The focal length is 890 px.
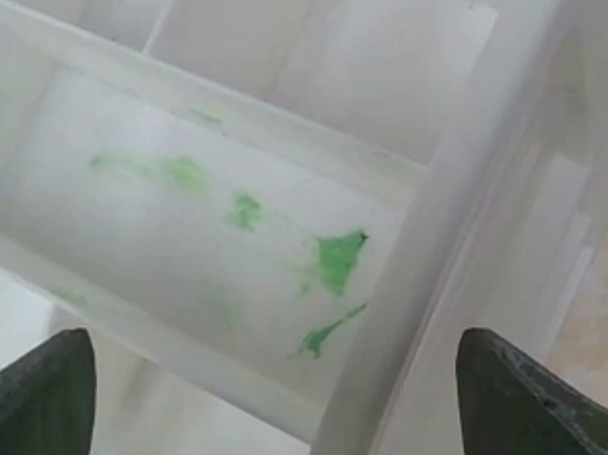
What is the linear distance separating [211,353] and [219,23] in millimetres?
74

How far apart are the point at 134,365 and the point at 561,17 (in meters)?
0.123

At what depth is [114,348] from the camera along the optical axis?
20.5 cm

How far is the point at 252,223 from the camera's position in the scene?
0.212 m

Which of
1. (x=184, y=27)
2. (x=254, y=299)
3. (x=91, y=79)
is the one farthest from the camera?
(x=91, y=79)

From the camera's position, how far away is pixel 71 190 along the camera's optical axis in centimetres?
23.3

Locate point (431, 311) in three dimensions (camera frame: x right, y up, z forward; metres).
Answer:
(0.020, -0.013, 0.141)

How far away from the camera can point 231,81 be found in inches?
7.94

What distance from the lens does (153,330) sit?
0.195m

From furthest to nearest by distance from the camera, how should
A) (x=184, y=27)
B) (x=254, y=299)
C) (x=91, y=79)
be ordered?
1. (x=91, y=79)
2. (x=254, y=299)
3. (x=184, y=27)

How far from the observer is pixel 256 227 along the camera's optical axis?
212 mm

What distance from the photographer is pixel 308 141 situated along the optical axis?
17.2 centimetres

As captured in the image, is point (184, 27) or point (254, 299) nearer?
point (184, 27)

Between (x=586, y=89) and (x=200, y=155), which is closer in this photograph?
(x=586, y=89)

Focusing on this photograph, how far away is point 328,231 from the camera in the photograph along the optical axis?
20.5cm

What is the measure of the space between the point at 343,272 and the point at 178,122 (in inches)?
2.34

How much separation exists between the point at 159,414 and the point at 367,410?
0.083 meters

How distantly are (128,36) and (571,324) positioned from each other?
0.237 metres

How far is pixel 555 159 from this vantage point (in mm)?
247

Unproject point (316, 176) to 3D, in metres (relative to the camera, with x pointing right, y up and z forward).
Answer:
(0.003, 0.012, 0.208)

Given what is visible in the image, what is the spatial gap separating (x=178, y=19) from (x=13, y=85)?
2.90 inches

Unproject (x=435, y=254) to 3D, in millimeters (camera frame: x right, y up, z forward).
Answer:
(21, -4, 139)
